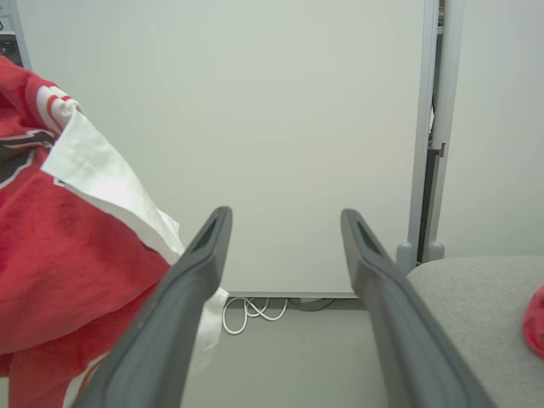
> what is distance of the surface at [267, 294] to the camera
33.2 inches
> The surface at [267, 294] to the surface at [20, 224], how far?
29.8 inches
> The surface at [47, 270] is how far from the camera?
5.7 inches
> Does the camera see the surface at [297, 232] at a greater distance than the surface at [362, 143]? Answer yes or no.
yes
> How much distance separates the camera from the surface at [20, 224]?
5.7 inches
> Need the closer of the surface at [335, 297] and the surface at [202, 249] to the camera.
the surface at [202, 249]
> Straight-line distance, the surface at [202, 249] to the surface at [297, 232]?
26.9 inches
